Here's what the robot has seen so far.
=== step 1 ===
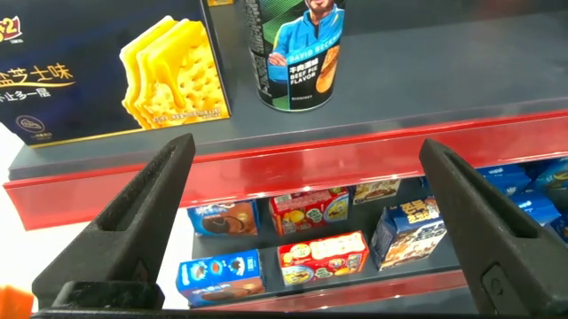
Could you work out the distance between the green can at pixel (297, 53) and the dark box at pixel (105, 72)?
12.4 cm
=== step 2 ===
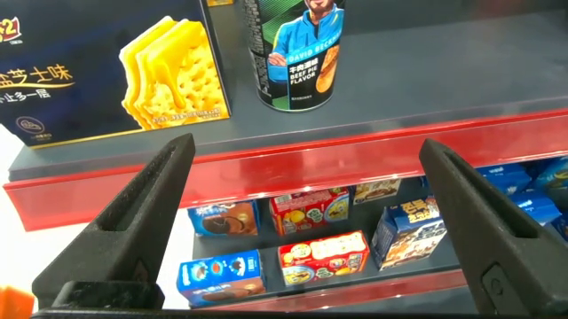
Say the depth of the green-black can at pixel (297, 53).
19.3 cm
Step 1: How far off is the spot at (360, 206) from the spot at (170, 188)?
53.8 cm
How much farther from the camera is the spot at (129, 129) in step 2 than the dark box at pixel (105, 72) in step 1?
3.4 cm
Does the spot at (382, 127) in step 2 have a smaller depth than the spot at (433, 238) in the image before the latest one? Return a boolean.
true
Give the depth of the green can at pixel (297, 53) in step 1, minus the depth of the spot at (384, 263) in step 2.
-30.3 cm
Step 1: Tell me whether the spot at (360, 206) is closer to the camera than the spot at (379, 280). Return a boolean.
false
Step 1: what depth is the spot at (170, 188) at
10.3 cm
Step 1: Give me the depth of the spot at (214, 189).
22.0 cm
